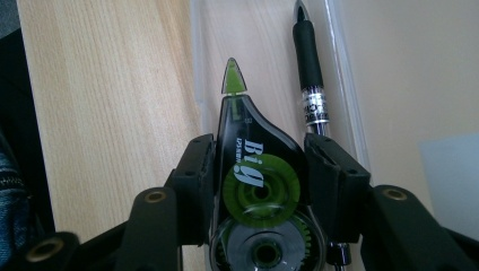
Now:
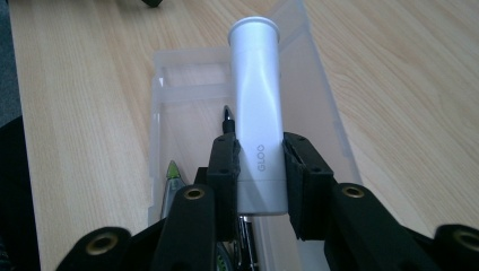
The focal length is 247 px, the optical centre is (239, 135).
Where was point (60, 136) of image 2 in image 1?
[67, 38]
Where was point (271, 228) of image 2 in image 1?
hidden
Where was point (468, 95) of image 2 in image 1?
out of view
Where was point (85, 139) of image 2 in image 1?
[99, 46]
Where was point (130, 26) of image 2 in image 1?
out of view
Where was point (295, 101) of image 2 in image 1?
[403, 12]
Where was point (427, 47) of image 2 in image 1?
out of view
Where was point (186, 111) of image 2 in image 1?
[238, 16]
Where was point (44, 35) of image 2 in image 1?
out of view
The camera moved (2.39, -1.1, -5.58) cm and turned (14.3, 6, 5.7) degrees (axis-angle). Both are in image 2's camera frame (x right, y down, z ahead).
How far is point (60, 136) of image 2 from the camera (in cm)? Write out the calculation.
Same point in image 1: (67, 38)
Lens distortion: small
Corrected for the turn = (67, 38) rotated by (-14.3, -6, -5.7) degrees = (31, 118)
Shift in x = 31 - 60 = -29 px
Pixels from centre = 31 - 239 = -208 px
Depth = (focal length · move right - pixels from centre · move ahead) / shift = (247 · 2.39 - (-208) · (-5.58)) / (-29) = (590.33 - 1160.64) / (-29) = -570.31 / (-29) = 19.7 cm
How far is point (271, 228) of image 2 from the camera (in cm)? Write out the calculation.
Same point in image 1: hidden, so can't triangulate
Depth ≈ 17.6 cm
